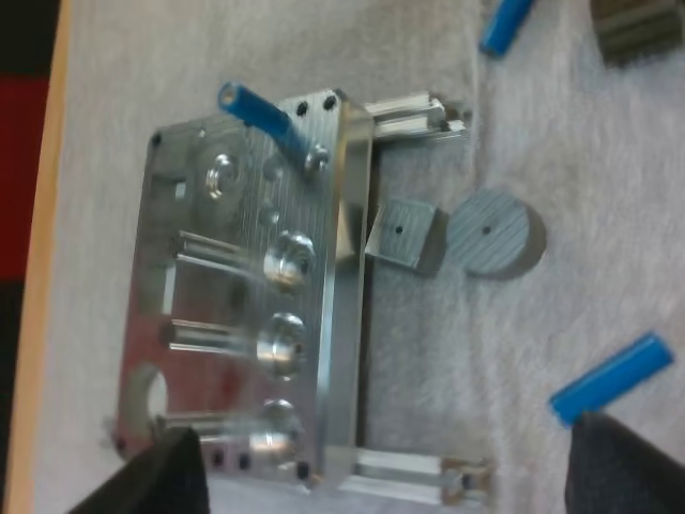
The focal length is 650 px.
> I need to know: is the spot at pixel (x=332, y=477) over 30 inches from the camera?
No
> Could you tell me how far apart the fixture located at (x=247, y=301) and the loose blue cylinder located at (x=621, y=377) really are? [inches]
8.8 inches
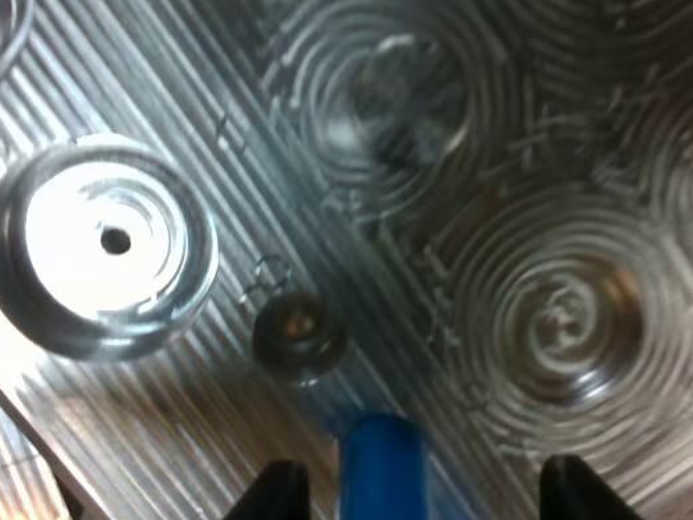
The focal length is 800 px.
> I need to know: is the upright blue cylinder located at (x=379, y=486) over 3 inches from the camera?
Yes
> Could you tell me how far apart the upright blue cylinder located at (x=379, y=486) and the spot at pixel (x=235, y=194) really are? [inches]
2.3 inches
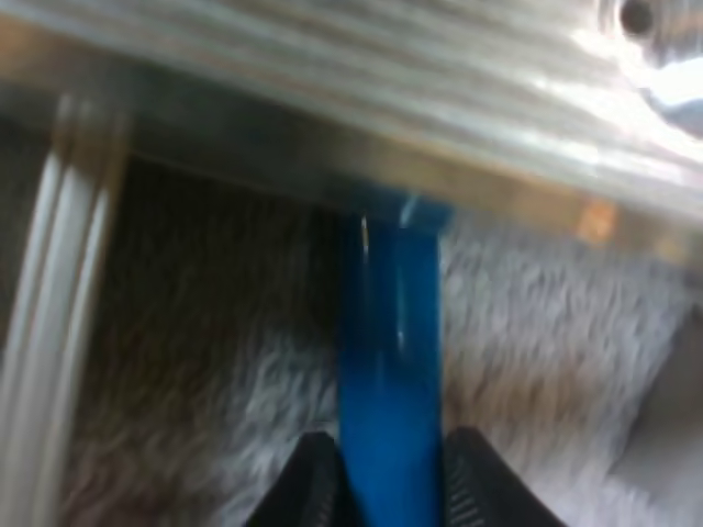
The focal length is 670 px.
> I need to know: is the blue cylinder located at (x=390, y=362) over 2 inches from the camera?
Yes
> Could you tell me how far apart the blue cylinder located at (x=390, y=362) and the spot at pixel (x=678, y=35) really are? [inches]
2.1 inches
